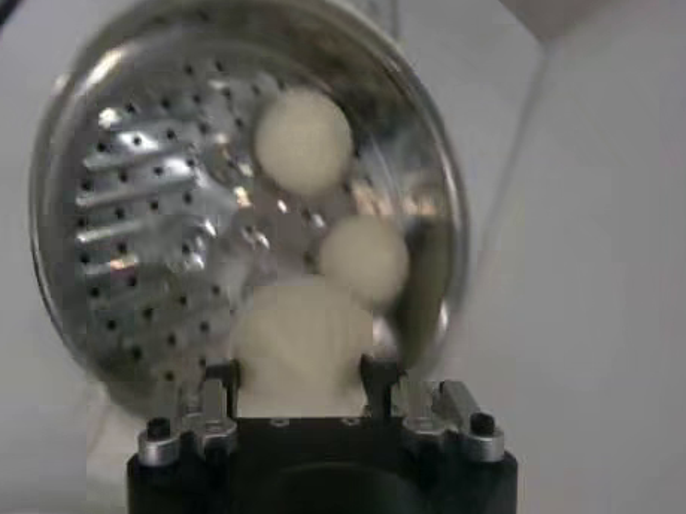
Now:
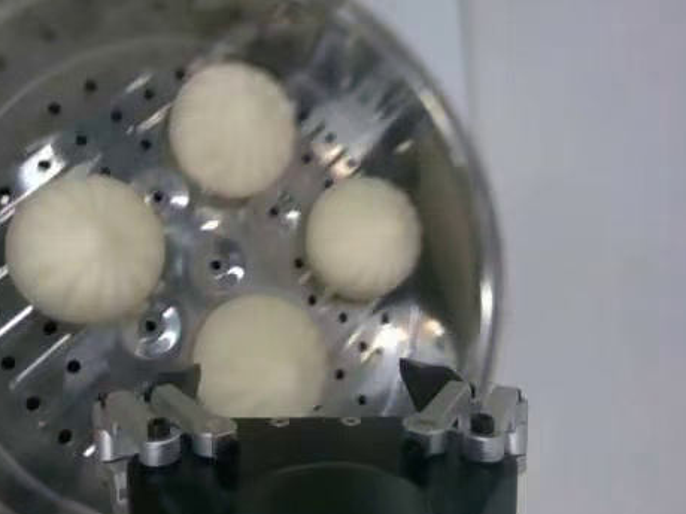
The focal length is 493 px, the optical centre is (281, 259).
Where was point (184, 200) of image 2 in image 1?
[249, 172]
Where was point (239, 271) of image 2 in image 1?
[265, 242]
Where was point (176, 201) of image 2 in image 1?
[244, 171]
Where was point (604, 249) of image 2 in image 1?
[543, 365]
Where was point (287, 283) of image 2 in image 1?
[292, 268]
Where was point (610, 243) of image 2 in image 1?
[550, 362]
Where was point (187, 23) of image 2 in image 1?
[304, 54]
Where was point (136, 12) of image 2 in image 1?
[274, 31]
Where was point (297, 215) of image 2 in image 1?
[322, 224]
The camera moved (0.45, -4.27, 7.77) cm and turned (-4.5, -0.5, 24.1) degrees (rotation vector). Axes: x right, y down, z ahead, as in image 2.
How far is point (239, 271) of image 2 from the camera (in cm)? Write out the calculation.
In image 1: (265, 242)
Lens distortion: small
With the camera's turn undone = (265, 242) rotated by (4.5, 0.5, -24.1) degrees = (255, 211)
Parallax in y = 211 - 271 = -60 px
Pixels from centre = 211 - 259 = -48 px
Depth = (focal length × move down - pixels from centre × move ahead) / parallax = (493 × (-4.27) - (-48) × 7.77) / (-60) = (-2105.11 - (-372.96)) / (-60) = -1732.15 / (-60) = 28.9 cm
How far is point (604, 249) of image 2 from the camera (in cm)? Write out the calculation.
In image 1: (543, 365)
Lens distortion: small
With the camera's turn undone = (543, 365) rotated by (4.5, 0.5, -24.1) degrees = (560, 210)
Parallax in x = 560 - 604 = -44 px
Pixels from centre = 560 - 281 = 279 px
Depth = (focal length × move right - pixels from centre × move ahead) / parallax = (493 × 0.45 - 279 × 7.77) / (-44) = (221.85 - 2167.83) / (-44) = -1945.98 / (-44) = 44.2 cm
